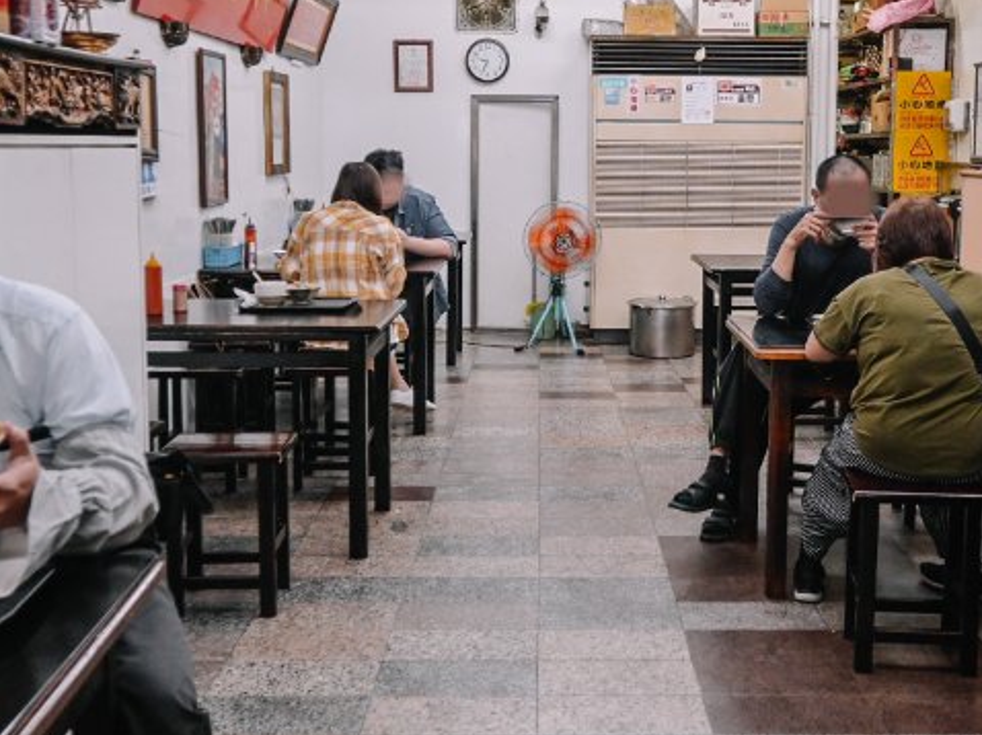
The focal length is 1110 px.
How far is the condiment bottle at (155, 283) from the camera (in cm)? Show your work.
Edge pixels: (153, 253), (154, 319)
Physical size ≈ 26.2 cm
Apparent size = sqrt((154 - 153)^2 + (319 - 253)^2) = 66 px
Depth = focal length * physical size / apparent size = 1110 * 26.2 / 66 = 440.6 cm
